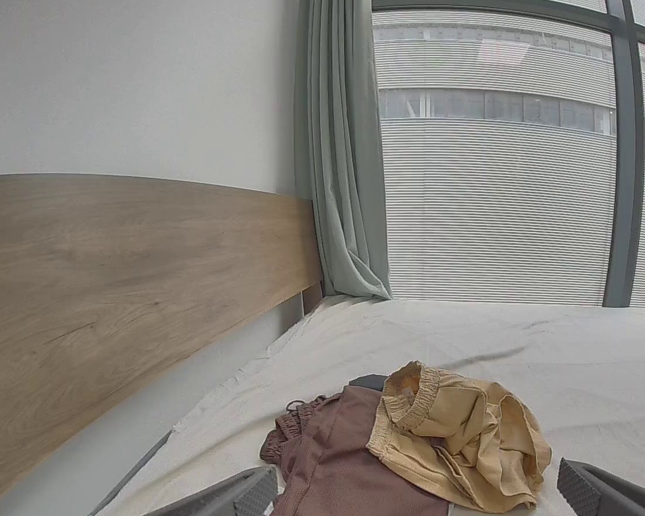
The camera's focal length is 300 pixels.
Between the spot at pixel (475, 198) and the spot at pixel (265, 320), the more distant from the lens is the spot at pixel (475, 198).
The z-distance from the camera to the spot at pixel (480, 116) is 132.7 centimeters.
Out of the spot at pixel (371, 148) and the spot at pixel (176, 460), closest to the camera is the spot at pixel (176, 460).
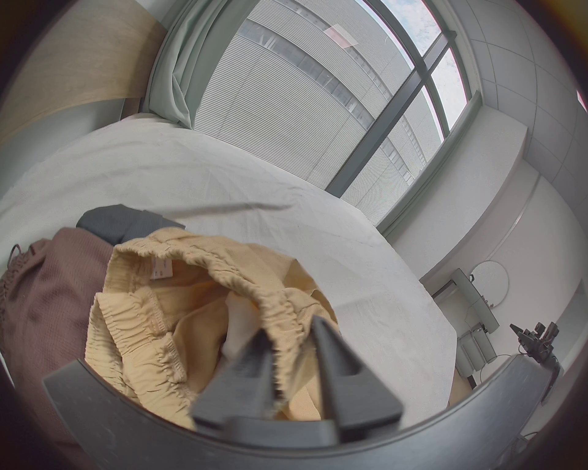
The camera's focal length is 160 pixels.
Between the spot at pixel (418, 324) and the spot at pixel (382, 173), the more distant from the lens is the spot at pixel (382, 173).
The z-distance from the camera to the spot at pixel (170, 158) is 36.5 centimeters.
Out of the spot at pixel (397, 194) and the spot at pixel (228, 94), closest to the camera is the spot at pixel (228, 94).
